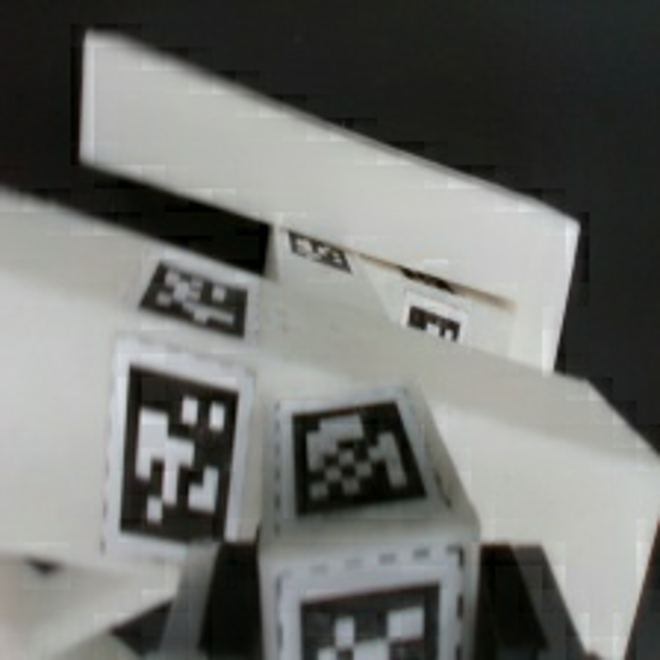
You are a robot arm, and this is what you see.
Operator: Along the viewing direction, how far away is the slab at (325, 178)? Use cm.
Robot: 15.7 cm
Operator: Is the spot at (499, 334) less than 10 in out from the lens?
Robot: yes
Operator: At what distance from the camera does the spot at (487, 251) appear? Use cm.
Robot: 17.1 cm
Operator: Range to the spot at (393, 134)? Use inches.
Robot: 7.2 in
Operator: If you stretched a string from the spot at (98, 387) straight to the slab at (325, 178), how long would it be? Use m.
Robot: 0.084 m
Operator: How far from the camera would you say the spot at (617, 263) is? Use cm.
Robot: 21.0 cm
